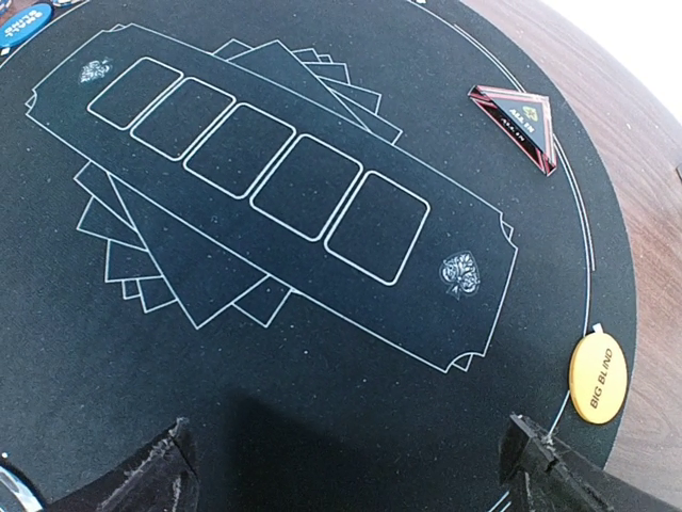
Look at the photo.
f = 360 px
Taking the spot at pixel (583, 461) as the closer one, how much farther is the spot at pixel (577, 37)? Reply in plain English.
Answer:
Taking the spot at pixel (583, 461) as the reference, the spot at pixel (577, 37) is farther away by 244mm.
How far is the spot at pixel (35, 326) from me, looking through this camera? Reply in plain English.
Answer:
The scene depth at the spot at pixel (35, 326) is 105mm.
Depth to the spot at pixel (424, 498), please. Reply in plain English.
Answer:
The spot at pixel (424, 498) has a depth from the camera of 117mm.
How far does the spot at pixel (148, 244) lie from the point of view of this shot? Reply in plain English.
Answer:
From where the picture was taken, the spot at pixel (148, 244) is about 128mm away.
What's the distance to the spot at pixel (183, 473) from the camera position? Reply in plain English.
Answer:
In this image, the depth of the spot at pixel (183, 473) is roughly 81mm.
